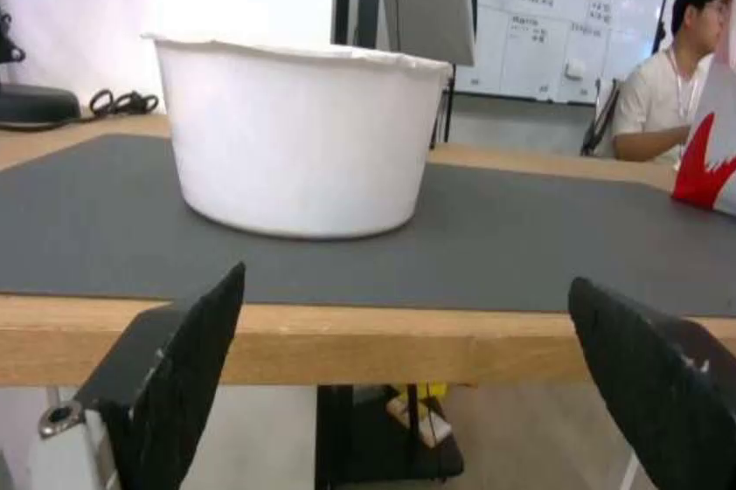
How much length does the white bowl have, in centimeters? Leave out the unit.
Answer: 18.9
